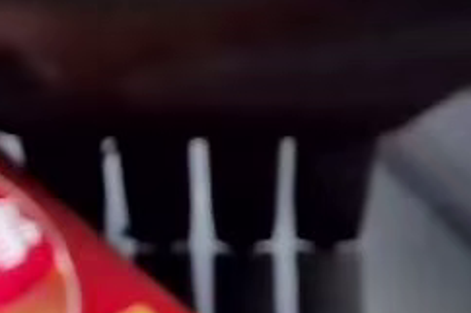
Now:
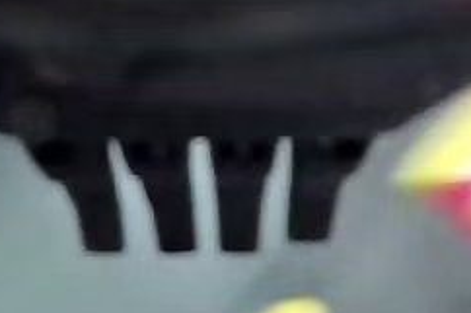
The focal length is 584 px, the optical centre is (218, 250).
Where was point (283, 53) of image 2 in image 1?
on the gripper
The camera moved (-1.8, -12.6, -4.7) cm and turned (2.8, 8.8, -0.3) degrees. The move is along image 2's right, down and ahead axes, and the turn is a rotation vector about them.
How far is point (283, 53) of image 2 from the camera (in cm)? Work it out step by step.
Match in image 1: it moves with the camera, so can't triangulate
Estimated depth ≈ 5.7 cm
